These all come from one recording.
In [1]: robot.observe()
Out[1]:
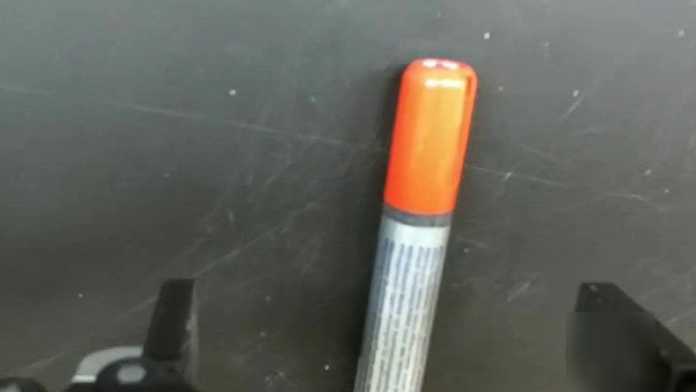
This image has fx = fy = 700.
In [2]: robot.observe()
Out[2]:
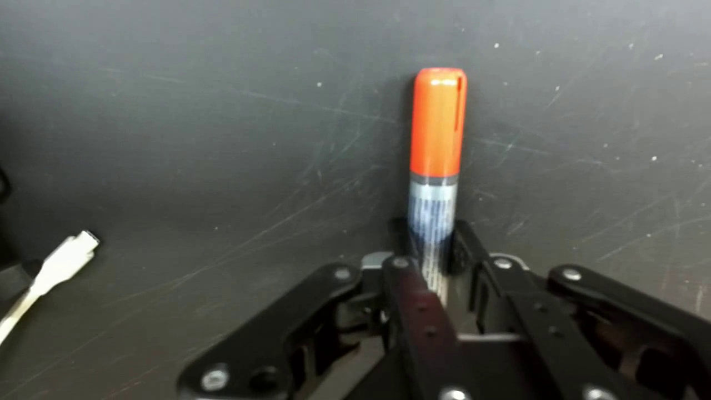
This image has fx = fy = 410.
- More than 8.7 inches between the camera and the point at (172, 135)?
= no
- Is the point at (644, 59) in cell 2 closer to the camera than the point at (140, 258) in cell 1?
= yes
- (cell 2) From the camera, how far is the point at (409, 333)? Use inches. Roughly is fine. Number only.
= 3
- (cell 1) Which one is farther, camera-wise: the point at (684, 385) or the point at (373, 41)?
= point at (373, 41)
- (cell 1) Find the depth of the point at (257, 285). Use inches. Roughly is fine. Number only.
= 8
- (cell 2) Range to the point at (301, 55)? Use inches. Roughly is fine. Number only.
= 6
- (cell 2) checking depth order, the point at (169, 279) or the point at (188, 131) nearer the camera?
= point at (188, 131)
